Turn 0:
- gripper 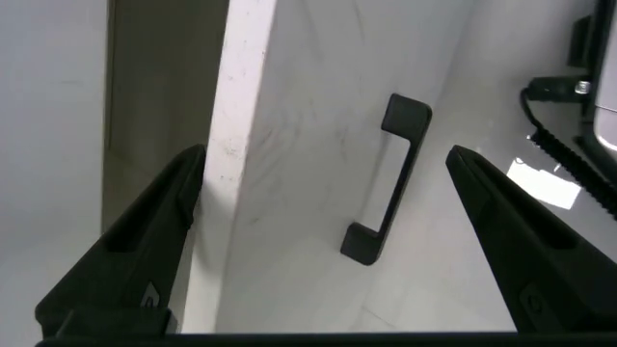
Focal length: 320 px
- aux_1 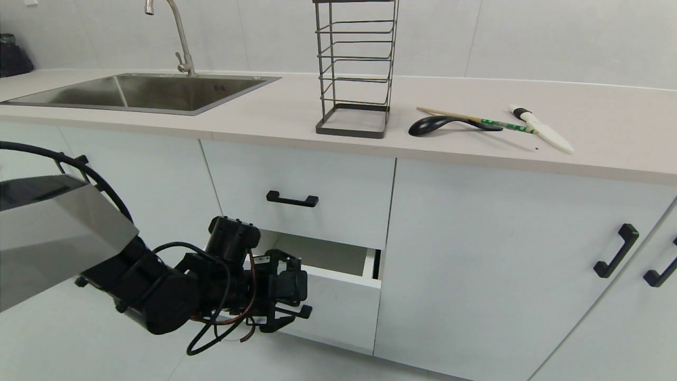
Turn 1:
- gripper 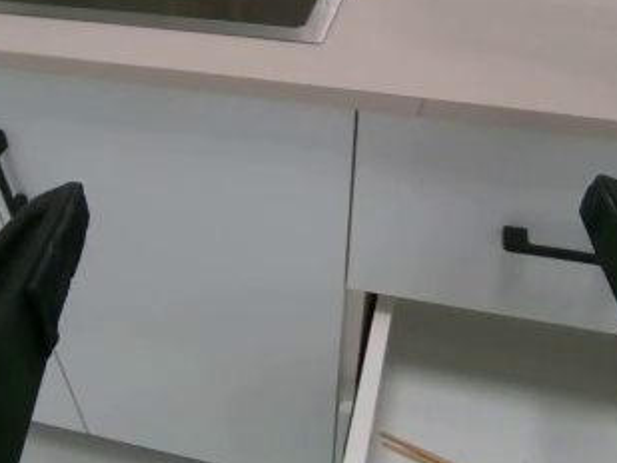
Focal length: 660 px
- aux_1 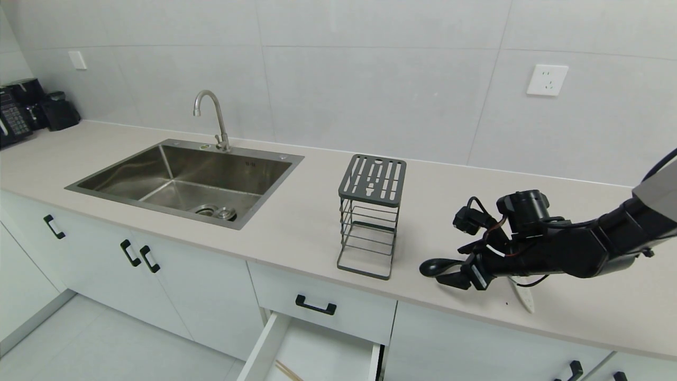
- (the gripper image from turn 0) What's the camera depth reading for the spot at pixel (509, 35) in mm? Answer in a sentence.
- The depth of the spot at pixel (509, 35) is 458 mm.
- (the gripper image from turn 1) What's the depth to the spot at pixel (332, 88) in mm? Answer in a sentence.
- The camera is separated from the spot at pixel (332, 88) by 508 mm.
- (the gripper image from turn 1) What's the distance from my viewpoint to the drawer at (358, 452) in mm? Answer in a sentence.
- The depth of the drawer at (358, 452) is 582 mm.
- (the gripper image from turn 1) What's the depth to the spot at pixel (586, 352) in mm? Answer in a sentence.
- The photo places the spot at pixel (586, 352) at a depth of 827 mm.
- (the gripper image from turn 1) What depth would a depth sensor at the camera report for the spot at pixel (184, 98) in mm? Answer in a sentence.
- The depth at the spot at pixel (184, 98) is 557 mm.
